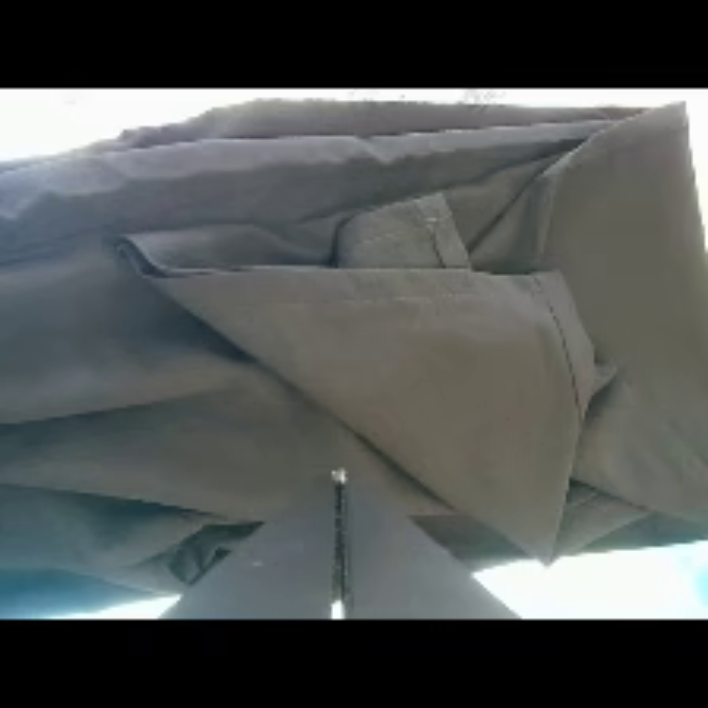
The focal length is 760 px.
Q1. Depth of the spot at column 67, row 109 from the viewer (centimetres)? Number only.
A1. 31.2

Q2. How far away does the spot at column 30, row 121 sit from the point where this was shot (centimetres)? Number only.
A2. 30.8

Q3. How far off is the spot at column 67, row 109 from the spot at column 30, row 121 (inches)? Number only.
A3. 0.6

